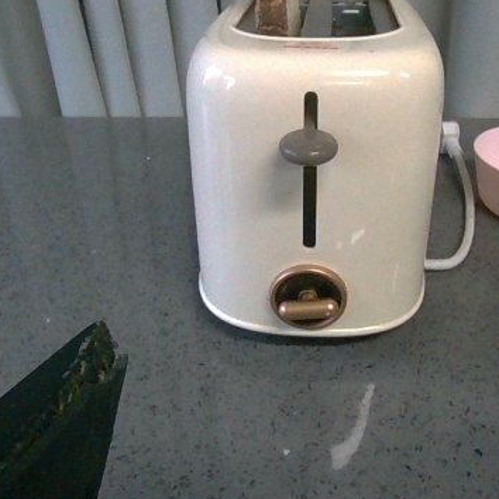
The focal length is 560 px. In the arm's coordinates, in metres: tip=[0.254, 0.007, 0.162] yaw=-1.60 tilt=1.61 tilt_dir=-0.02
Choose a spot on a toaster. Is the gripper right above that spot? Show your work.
Toaster: pixel (313, 127)
Going straight down, the gripper lands: below the image
Offset right in the image ≈ 0.003 m
Offset up in the image ≈ 0.154 m
Image right, in the arm's axes = (cos(yaw), sin(yaw)) = (cos(-1.60), sin(-1.60)) = (-0.029, -1.000)
Image up, in the arm's axes = (-sin(yaw), cos(yaw)) = (1.000, -0.029)
Move = offset right × image right + offset up × image up = 0.003 × (-0.029, -1.000) + 0.154 × (1.000, -0.029) = (0.154, -0.007) m
Goal = tip + move = (0.254, 0.007) + (0.154, -0.007) = (0.408, 0.000) m
Distance to move = √(0.154² + (-0.007)²) = 0.154 m
Lined up (within 0.02 m)? 0.154 ≥ 0.02, so no
